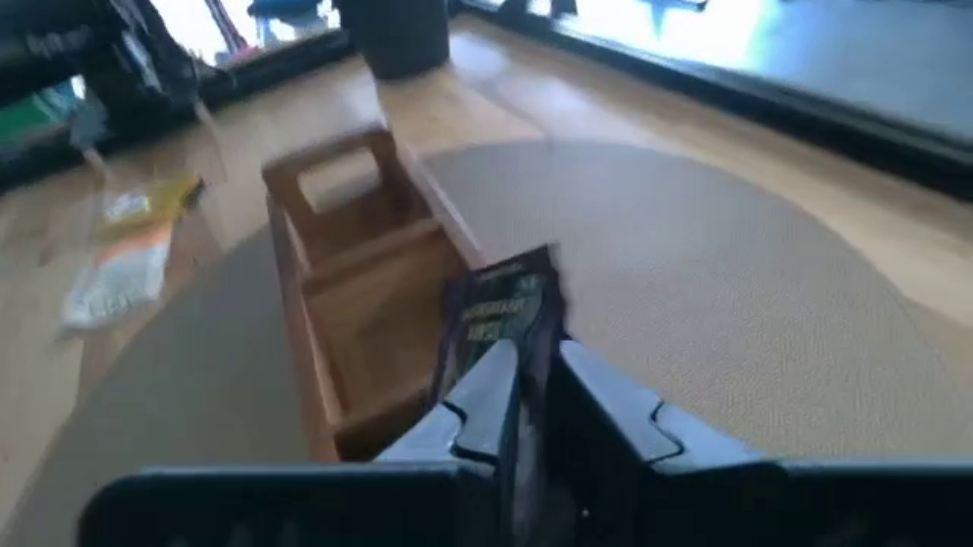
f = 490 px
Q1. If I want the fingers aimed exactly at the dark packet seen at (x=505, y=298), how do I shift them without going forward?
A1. Left 8 mm; up 9 mm.

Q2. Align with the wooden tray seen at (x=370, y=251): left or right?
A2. Left.

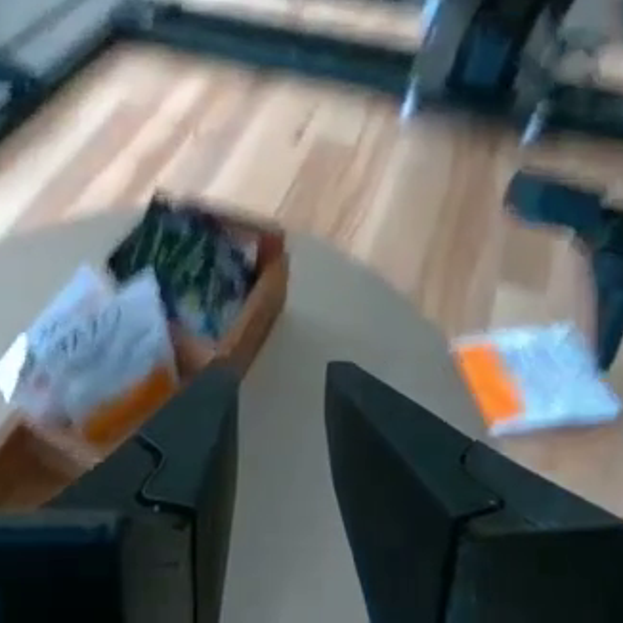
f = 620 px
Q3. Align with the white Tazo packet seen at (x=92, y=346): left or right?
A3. Left.

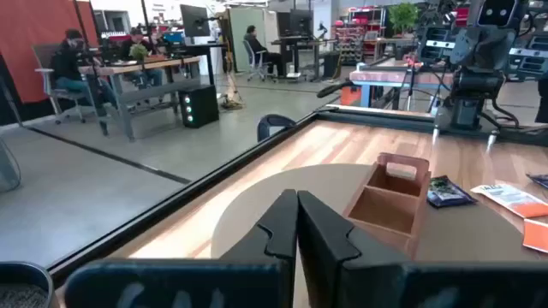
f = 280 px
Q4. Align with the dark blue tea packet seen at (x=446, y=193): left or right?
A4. Right.

